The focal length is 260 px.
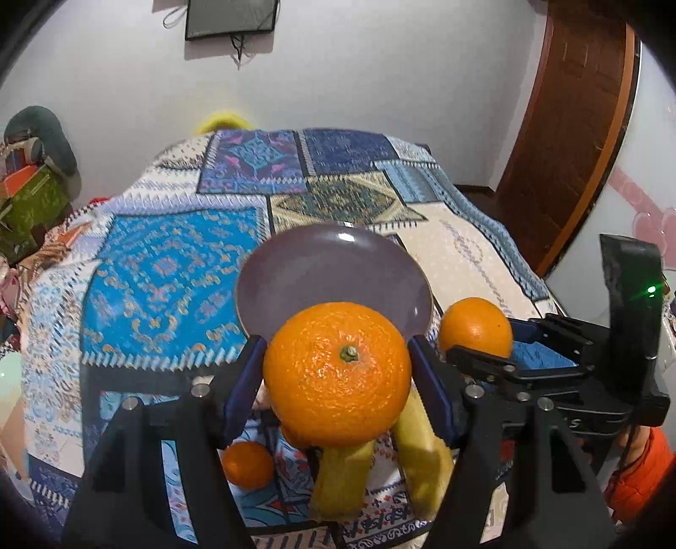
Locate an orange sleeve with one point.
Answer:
[642, 469]

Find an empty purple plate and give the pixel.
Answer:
[330,270]

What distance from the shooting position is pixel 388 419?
0.295 feet

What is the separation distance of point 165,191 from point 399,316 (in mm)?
414

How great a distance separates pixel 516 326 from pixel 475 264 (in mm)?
173

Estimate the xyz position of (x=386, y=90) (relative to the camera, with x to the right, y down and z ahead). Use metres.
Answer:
(0.258, -1.003, 1.158)

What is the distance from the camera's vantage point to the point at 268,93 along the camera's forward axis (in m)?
1.00

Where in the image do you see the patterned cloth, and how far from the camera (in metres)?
(169, 270), 0.252 metres

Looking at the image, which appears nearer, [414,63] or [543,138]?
[414,63]

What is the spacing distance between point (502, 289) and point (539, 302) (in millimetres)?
80

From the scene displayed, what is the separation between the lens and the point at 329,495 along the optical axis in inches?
4.64

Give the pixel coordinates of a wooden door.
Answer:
(571, 127)

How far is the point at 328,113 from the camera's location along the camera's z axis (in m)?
1.18

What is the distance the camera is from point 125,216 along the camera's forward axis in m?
0.30

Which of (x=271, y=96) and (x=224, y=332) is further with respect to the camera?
(x=271, y=96)

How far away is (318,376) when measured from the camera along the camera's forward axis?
88mm

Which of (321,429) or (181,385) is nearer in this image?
(321,429)

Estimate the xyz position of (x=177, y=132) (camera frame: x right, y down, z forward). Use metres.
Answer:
(-0.791, -0.683, 0.949)

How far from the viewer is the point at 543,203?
56.37 inches

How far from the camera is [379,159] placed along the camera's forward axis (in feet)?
1.75

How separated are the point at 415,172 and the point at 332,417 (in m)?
0.55
